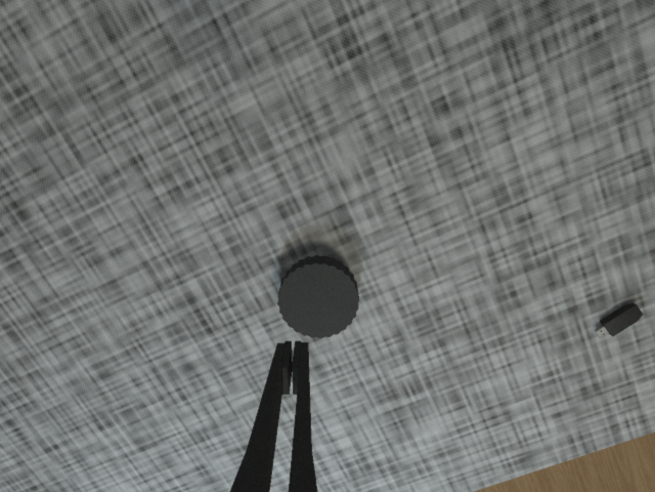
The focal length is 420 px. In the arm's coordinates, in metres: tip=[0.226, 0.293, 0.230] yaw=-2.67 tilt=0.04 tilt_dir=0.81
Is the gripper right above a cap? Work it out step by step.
Cap: at (318, 296)
Going straight down, the gripper lands at: (315, 233)
Offset right in the image ≈ 0.001 m
Offset up in the image ≈ -0.041 m
Image right, in the arm's axes = (cos(yaw), sin(yaw)) = (cos(-2.67), sin(-2.67)) = (-0.891, -0.454)
Image up, in the arm's axes = (-sin(yaw), cos(yaw)) = (0.454, -0.891)
Move = offset right * image right + offset up * image up = 0.001 * (-0.891, -0.454) + (-0.041) * (0.454, -0.891) = (-0.020, 0.036) m
Target = tip + move = (0.226, 0.293) + (-0.020, 0.036) = (0.206, 0.329) m
Distance to move = sqrt((-0.020)^2 + 0.036^2) = 0.041 m
Lined up (within 0.02 m)? 0.041 >= 0.02, so no
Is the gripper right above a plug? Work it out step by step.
Plug: at (619, 320)
Going straight down, the gripper lands at: (315, 233)
Offset right in the image ≈ 0.221 m
Offset up in the image ≈ -0.064 m
Image right, in the arm's axes = (cos(yaw), sin(yaw)) = (cos(-2.67), sin(-2.67)) = (-0.891, -0.454)
Image up, in the arm's axes = (-sin(yaw), cos(yaw)) = (0.454, -0.891)
Move = offset right * image right + offset up * image up = 0.221 * (-0.891, -0.454) + (-0.064) * (0.454, -0.891) = (-0.226, -0.043) m
Target = tip + move = (0.226, 0.293) + (-0.226, -0.043) = (0.000, 0.250) m
Distance to move = sqrt((-0.226)^2 + (-0.043)^2) = 0.230 m
Lined up (within 0.02 m)? 0.230 >= 0.02, so no
